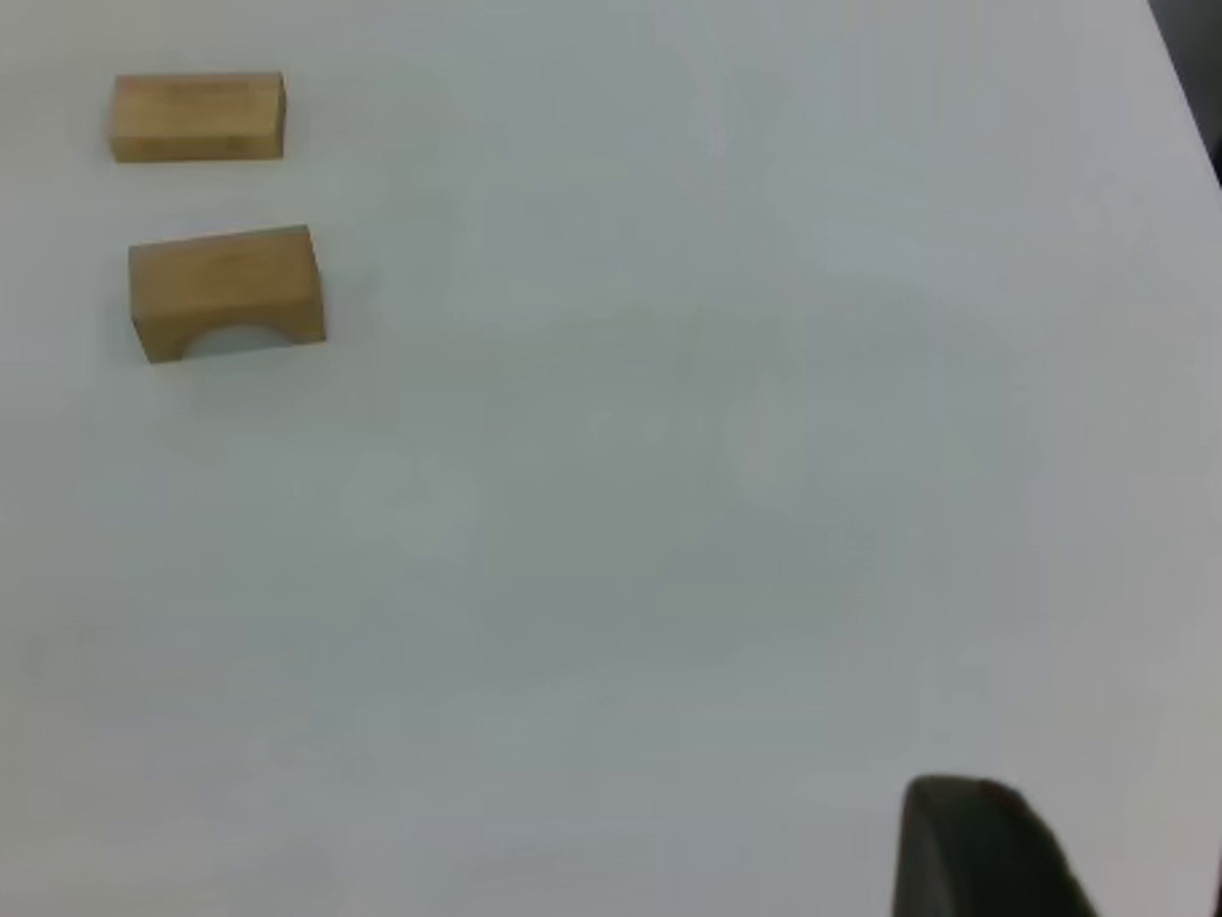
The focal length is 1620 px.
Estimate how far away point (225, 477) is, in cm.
52.2
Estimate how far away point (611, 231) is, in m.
0.563
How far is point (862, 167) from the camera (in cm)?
57.4
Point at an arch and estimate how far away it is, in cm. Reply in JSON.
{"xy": [228, 290], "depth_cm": 52.6}
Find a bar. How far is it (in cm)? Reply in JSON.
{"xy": [196, 116], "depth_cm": 57.0}
